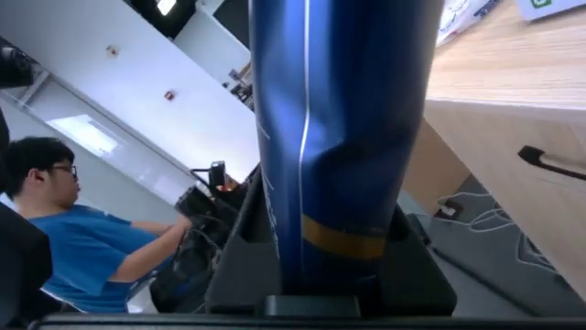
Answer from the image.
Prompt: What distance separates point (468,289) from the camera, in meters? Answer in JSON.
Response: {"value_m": 1.193}

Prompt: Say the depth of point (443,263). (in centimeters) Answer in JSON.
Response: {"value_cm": 134.9}

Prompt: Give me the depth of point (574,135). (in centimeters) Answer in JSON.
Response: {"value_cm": 26.2}

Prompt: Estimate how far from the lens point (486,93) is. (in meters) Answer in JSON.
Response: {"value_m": 0.352}

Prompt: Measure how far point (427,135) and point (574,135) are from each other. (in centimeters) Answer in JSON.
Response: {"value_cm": 122.1}

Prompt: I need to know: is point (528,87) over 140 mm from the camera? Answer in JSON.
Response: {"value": true}

